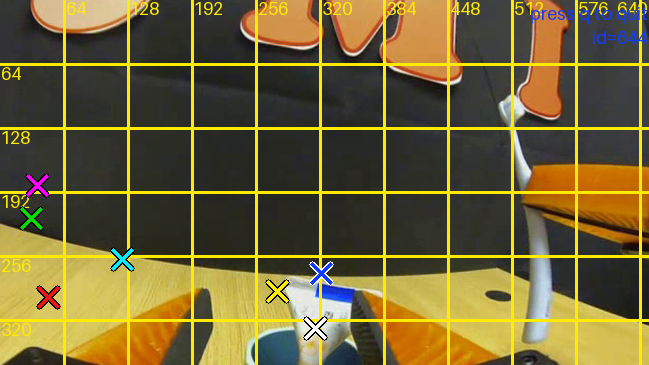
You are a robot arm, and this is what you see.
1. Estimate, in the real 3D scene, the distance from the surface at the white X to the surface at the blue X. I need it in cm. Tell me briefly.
Best guess: 43.8 cm.
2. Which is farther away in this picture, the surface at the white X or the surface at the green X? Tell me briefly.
That would be the surface at the green X.
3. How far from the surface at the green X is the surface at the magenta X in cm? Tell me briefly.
Somewhere around 7.8 cm.
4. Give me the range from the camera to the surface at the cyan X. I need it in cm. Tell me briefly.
Somewhere near 48.8 cm.
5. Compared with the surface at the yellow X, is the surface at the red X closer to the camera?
Yes
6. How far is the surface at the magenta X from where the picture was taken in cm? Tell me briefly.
Estimated at 43.3 cm.
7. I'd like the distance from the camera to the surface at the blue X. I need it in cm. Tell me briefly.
About 60.4 cm.
